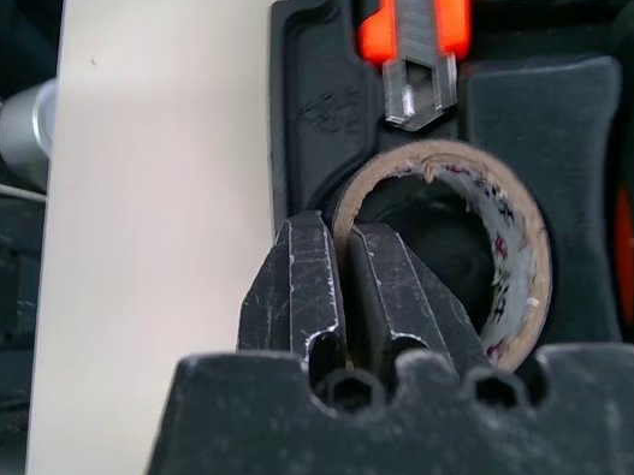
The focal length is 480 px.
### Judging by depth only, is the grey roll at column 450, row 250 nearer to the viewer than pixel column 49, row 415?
yes

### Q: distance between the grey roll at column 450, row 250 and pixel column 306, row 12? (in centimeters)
Just about 7.4 cm.

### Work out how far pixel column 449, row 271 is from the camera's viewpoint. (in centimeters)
Its depth is about 10.8 cm.

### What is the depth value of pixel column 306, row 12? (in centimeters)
The camera is 12.5 cm from pixel column 306, row 12.

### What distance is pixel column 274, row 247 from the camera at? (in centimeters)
Somewhere near 8.4 cm.

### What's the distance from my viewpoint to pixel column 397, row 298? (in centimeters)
Depth: 6.9 cm.

